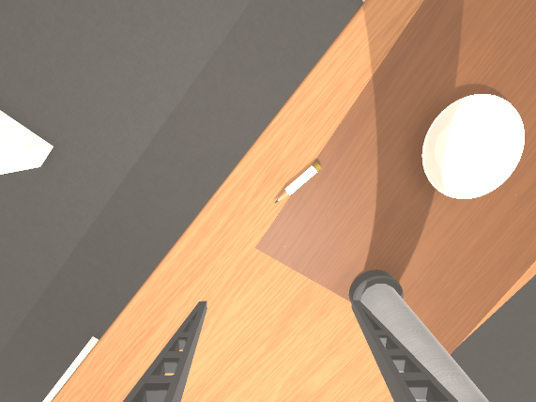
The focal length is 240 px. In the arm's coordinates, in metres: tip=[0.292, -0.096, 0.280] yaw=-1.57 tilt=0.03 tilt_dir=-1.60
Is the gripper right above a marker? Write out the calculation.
Marker: at (299, 181)
Spot straight below the gripper: (263, 185)
Gap right in the image ≈ 0.057 m
Gap up in the image ≈ 0.009 m
Image right, in the arm's axes = (cos(yaw), sin(yaw)) = (cos(-1.57), sin(-1.57)) = (0.001, -1.000)
Image up, in the arm's axes = (-sin(yaw), cos(yaw)) = (1.000, 0.001)
Move = gap right × image right + gap up × image up = 0.057 × (0.001, -1.000) + 0.009 × (1.000, 0.001) = (0.009, -0.057) m
Goal = tip + move = (0.292, -0.096) + (0.009, -0.057) = (0.301, -0.153) m
Distance to move = √(0.009² + (-0.057)²) = 0.058 m
Lined up (within 0.02 m)? 0.058 ≥ 0.02, so no
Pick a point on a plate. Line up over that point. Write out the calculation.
Plate: at (473, 146)
Spot straight below the gripper: (263, 185)
Gap right in the image ≈ 0.336 m
Gap up in the image ≈ 0.063 m
Image right, in the arm's axes = (cos(yaw), sin(yaw)) = (cos(-1.57), sin(-1.57)) = (0.001, -1.000)
Image up, in the arm's axes = (-sin(yaw), cos(yaw)) = (1.000, 0.001)
Move = gap right × image right + gap up × image up = 0.336 × (0.001, -1.000) + 0.063 × (1.000, 0.001) = (0.063, -0.336) m
Goal = tip + move = (0.292, -0.096) + (0.063, -0.336) = (0.355, -0.432) m
Distance to move = √(0.063² + (-0.336)²) = 0.342 m
Lined up before moving (within 0.02 m)? 0.342 ≥ 0.02, so no
